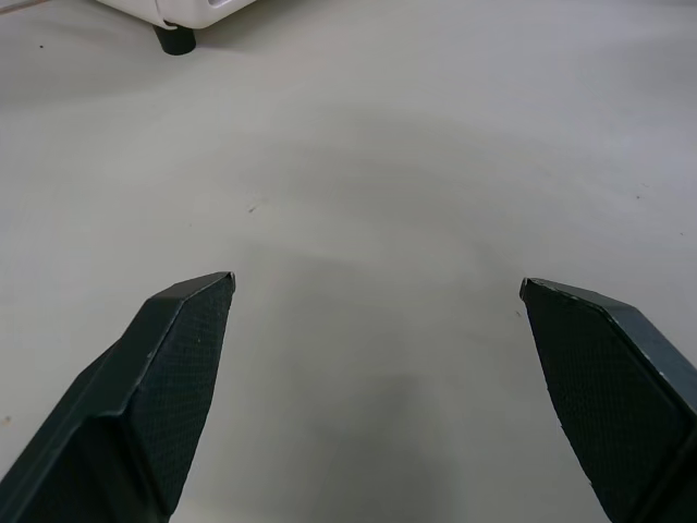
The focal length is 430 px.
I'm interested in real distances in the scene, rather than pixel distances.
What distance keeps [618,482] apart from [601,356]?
0.02 meters

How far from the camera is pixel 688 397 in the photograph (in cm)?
5.7

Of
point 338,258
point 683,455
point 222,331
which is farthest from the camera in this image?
point 338,258

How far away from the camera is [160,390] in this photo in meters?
0.06

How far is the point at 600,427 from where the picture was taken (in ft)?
0.23

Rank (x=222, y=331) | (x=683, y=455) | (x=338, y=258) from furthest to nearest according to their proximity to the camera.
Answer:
(x=338, y=258)
(x=222, y=331)
(x=683, y=455)

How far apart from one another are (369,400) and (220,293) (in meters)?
0.05

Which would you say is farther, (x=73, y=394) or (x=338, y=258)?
(x=338, y=258)

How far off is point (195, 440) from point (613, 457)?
70mm

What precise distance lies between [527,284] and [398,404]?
4.6 cm

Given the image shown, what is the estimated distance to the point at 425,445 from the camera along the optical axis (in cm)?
10.5

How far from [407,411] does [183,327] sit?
0.07 m

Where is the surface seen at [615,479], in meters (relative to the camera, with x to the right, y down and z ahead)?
(0.042, 0.034, 0.067)

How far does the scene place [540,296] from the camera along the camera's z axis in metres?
0.10

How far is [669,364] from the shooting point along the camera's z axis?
0.203 ft

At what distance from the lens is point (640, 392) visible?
6.3cm

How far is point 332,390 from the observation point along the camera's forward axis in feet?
0.38

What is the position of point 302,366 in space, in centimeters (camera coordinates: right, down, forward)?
(-1.3, 2.9, 12.0)

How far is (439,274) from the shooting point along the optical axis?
0.14 m

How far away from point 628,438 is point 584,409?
11 mm

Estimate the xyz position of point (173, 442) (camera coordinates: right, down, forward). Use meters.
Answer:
(-0.027, 0.028, 0.067)

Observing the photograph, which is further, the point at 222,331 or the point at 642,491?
the point at 222,331
